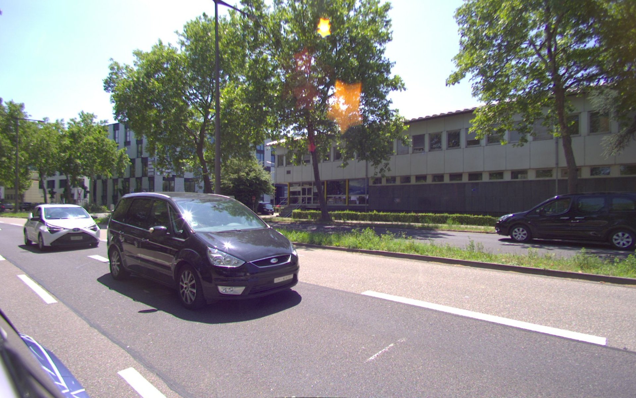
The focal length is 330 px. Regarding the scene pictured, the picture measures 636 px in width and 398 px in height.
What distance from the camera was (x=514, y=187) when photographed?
2425 centimetres

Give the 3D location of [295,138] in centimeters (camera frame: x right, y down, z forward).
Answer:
(-142, -470, 2707)

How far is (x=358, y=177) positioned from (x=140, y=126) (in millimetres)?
20109

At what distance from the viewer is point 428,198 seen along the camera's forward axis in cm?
2858

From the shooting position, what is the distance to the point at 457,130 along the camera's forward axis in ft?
87.3

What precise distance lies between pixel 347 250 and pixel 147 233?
5964 millimetres

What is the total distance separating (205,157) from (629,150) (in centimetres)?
3488

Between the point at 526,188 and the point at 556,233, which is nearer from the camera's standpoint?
the point at 556,233

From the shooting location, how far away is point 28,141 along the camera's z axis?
4430 cm

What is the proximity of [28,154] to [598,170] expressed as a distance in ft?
217

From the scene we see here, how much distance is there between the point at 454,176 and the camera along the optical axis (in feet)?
95.5

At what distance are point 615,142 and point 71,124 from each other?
73.3 m

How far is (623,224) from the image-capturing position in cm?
1002

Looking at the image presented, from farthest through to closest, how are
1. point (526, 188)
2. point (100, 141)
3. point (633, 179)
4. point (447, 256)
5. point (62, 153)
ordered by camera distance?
1. point (62, 153)
2. point (100, 141)
3. point (526, 188)
4. point (633, 179)
5. point (447, 256)

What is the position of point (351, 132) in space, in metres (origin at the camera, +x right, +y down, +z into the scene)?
(2.34, -3.93, 20.32)

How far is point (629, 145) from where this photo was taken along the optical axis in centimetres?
1980

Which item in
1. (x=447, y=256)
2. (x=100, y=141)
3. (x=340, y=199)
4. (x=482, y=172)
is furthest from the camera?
(x=100, y=141)

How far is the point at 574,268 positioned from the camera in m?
6.72

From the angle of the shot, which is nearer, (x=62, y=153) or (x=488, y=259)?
(x=488, y=259)

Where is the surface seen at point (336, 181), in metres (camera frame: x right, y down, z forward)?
(2.54, -1.74, 35.82)

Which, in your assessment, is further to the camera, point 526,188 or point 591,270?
point 526,188

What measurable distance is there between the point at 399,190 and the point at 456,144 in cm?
659

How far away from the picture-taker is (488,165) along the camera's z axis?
25.0m
